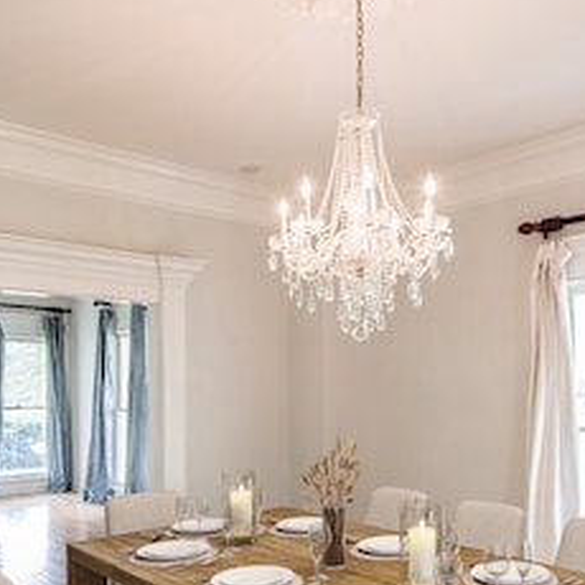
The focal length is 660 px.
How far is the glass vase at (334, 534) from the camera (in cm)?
230.6
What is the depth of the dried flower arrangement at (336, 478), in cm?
225.6
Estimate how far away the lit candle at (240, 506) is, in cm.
269.4
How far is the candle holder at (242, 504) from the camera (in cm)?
269.1
